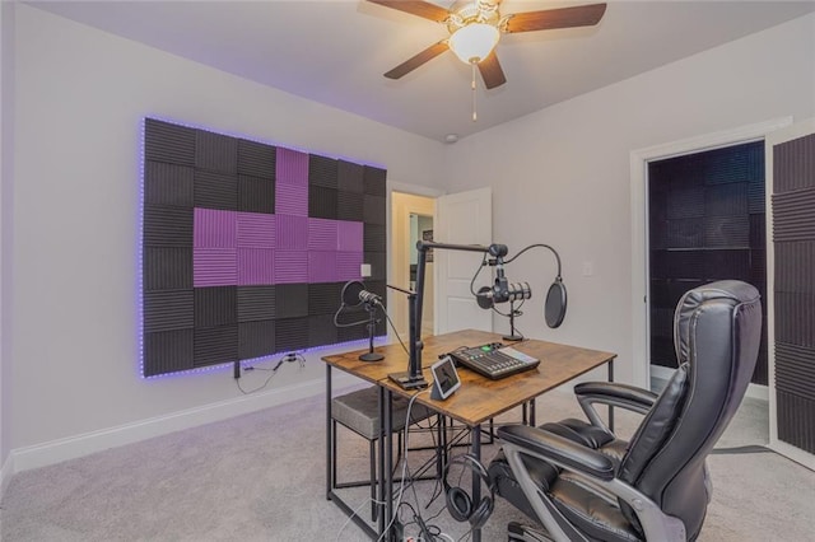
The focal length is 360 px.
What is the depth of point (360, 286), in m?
1.777
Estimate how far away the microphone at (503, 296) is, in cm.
154.4
